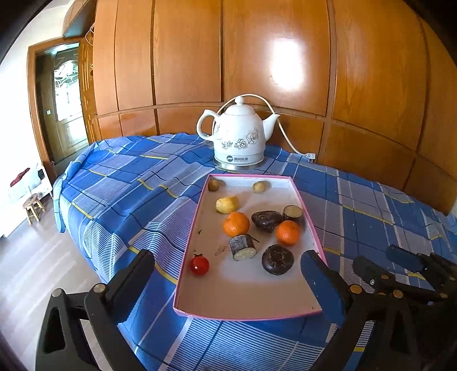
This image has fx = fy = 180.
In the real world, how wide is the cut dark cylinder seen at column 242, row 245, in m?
Around 0.032 m, I'd say.
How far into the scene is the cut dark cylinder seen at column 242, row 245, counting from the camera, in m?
The camera is 0.231 m from the cut dark cylinder seen at column 242, row 245.
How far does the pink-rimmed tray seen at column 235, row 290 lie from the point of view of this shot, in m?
Depth: 0.206 m.
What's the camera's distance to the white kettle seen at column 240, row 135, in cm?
I'd say 43.1 cm.
